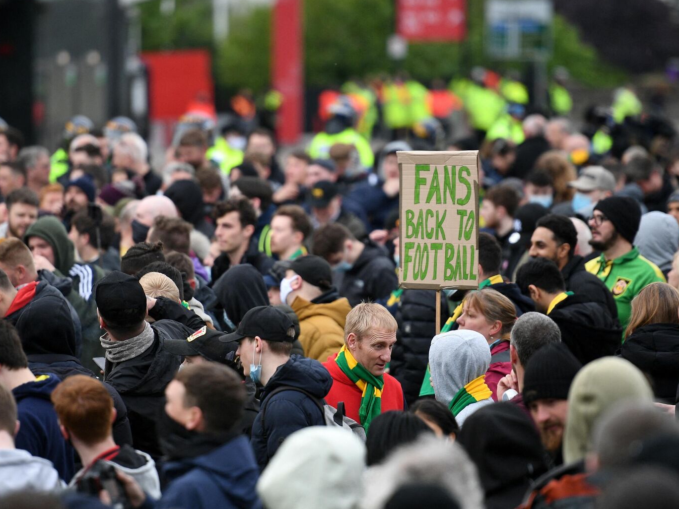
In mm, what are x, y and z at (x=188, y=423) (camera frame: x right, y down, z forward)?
(-578, 649, 9333)

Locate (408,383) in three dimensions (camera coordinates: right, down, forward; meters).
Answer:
(0.46, 0.87, 16.40)

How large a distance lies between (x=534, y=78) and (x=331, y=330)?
58.9 metres

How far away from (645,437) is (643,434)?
0.05 meters

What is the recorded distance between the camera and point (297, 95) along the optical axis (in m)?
69.9

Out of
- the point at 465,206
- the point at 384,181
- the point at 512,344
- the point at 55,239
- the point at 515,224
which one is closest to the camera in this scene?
the point at 512,344

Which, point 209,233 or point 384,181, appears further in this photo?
point 384,181

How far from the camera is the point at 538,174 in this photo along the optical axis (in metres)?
23.3

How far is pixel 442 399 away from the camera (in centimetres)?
1269

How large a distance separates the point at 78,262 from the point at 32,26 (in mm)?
29368

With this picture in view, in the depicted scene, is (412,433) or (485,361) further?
(485,361)

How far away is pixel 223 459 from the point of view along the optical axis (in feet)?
30.1

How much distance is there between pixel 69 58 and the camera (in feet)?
168

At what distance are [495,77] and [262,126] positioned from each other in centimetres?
1288

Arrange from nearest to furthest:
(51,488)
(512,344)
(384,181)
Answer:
(51,488)
(512,344)
(384,181)

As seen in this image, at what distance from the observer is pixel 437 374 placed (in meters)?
12.7

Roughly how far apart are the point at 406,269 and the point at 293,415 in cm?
376

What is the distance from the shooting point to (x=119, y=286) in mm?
12666

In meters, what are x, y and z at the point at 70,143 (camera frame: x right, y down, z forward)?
(-3.22, -1.33, 29.11)

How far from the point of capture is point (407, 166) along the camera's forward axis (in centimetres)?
1486

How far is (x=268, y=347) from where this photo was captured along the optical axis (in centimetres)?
1226

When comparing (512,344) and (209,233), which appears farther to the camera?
(209,233)

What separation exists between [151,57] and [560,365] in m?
65.7
